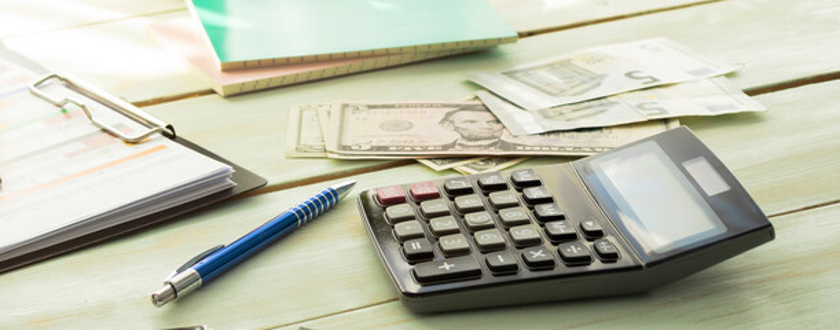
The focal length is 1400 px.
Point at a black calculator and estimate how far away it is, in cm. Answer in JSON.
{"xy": [565, 226], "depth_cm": 52.7}
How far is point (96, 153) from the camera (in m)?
0.592
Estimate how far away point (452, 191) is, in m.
0.551
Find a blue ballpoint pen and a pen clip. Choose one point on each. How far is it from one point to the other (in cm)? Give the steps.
Blue ballpoint pen: at (246, 245), depth ≈ 53.7 cm
Pen clip: at (194, 260), depth ≈ 52.7 cm
Offset in the image plane ≈ 1.9 cm
Depth offset = 53.7 - 52.7 = 1.0 cm
Distance = √(offset in the image plane² + depth offset²) = √(1.9² + 1.0²) = 2.1 cm
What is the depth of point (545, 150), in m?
0.615
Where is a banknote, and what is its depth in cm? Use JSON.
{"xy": [459, 132], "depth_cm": 64.1}
